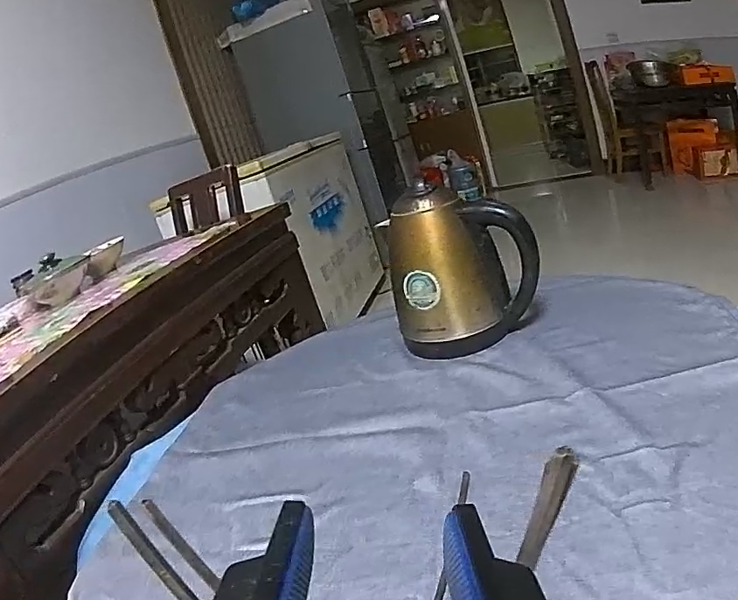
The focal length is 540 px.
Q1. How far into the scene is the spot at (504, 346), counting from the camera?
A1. Approx. 67.8 cm.

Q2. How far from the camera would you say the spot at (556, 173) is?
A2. Approx. 464.2 cm.

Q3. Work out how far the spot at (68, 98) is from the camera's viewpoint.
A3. Approx. 180.0 cm.

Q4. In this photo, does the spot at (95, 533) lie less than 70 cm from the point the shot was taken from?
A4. Yes.

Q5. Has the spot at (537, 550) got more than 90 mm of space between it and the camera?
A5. Yes.

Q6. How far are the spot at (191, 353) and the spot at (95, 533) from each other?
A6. Approx. 35.7 cm.

